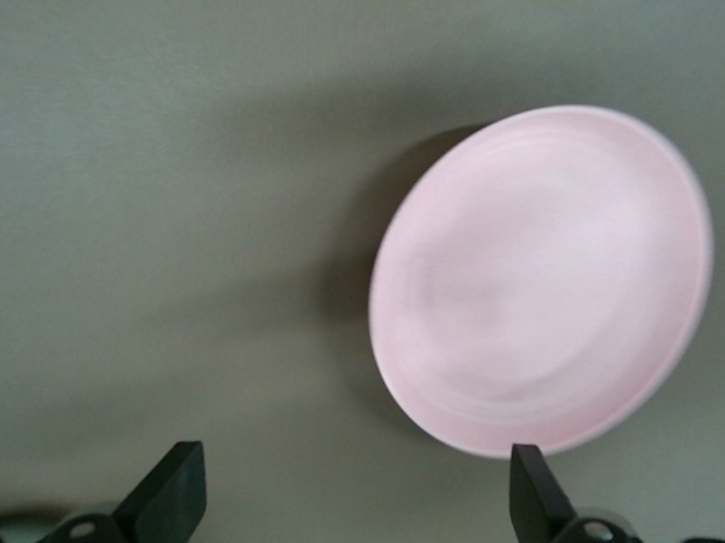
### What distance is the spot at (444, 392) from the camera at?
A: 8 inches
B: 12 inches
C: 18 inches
B

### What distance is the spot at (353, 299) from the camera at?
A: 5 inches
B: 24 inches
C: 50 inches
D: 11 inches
D

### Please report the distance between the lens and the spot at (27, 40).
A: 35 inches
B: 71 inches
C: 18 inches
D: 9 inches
D

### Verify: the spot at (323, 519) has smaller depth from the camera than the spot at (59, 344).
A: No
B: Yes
A

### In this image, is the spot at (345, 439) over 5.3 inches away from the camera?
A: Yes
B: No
A

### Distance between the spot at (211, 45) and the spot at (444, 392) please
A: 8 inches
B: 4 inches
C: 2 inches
A

